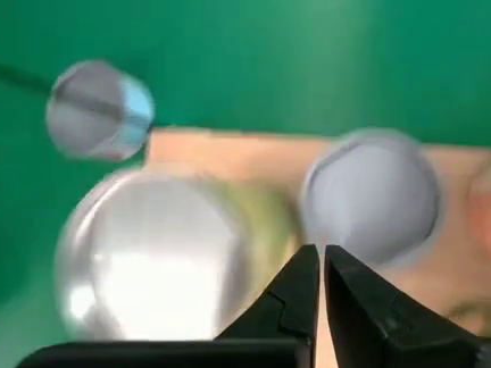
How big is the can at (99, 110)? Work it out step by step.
Real span ≈ 6.6 cm
Edges: (97, 157), (103, 61)
Apparent span = √((103 − 97)² + (157 − 61)²) = 96 px
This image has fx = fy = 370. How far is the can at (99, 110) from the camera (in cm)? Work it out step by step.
Depth = focal length × real span ÷ apparent span = 370 × 6.6 ÷ 96 = 25.4 cm
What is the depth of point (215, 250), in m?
0.12
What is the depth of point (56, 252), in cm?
29.5
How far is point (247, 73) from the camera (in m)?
0.26
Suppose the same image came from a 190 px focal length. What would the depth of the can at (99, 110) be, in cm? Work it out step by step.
Depth = focal length × real span ÷ apparent span = 190 × 6.6 ÷ 96 = 13.1 cm
